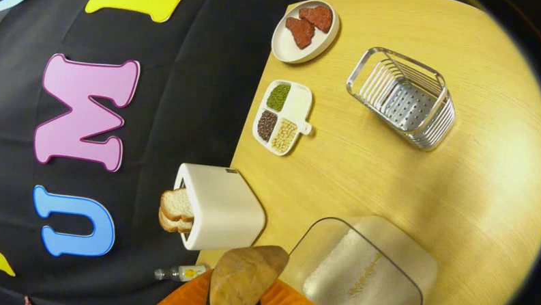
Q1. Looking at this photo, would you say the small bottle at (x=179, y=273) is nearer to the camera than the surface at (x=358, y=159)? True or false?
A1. false

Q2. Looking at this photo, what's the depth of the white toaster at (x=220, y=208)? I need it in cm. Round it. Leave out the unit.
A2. 39

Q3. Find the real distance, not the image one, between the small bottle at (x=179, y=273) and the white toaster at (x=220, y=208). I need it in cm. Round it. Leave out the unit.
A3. 41

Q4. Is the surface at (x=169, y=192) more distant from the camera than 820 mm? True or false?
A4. false

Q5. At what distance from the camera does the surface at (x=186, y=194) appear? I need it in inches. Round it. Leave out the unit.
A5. 17

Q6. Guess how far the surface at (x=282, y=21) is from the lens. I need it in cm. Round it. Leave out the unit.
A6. 47

